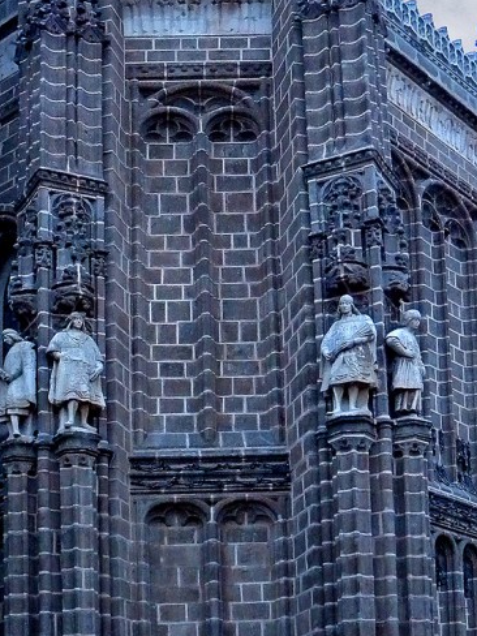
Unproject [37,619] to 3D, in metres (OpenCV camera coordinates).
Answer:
(-2.93, 4.39, 25.18)

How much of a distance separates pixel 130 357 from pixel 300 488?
3464 mm

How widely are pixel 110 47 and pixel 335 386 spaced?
7.05 metres

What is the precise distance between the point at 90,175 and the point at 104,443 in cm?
433

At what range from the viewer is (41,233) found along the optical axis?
26.5 meters

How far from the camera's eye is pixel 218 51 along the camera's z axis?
96.6ft

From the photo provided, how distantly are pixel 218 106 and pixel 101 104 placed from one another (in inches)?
94.2

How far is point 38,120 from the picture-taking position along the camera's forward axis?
89.1ft

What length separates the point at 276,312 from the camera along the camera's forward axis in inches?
1108

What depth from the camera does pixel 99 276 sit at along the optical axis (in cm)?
2684

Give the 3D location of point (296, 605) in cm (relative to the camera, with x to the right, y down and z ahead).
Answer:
(89, 439, 2656)

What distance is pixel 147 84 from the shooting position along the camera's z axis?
29.1m

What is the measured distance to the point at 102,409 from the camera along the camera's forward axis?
26.0m

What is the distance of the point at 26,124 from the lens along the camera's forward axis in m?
27.5

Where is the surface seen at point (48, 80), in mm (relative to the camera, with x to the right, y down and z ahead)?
(-3007, -3773, 27287)

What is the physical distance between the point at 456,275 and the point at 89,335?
10240mm

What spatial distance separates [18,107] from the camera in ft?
96.5

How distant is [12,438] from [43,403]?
706 mm
